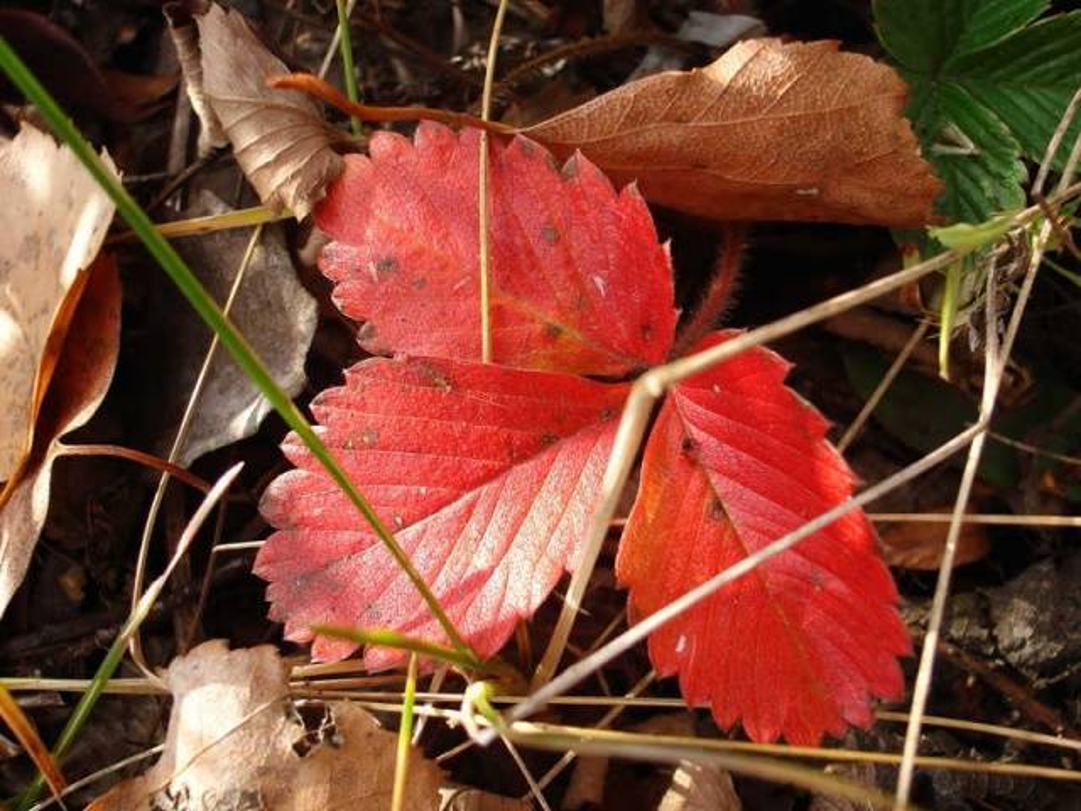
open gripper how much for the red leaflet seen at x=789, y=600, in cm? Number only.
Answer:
2.4
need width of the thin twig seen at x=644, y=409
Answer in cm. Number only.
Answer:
0.2
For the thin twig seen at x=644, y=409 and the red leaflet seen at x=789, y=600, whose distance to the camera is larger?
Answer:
red leaflet
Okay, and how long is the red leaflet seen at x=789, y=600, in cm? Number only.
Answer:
4.0
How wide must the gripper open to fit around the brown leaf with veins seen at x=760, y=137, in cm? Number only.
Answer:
1.8
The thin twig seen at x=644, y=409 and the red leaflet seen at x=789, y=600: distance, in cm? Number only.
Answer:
3.7
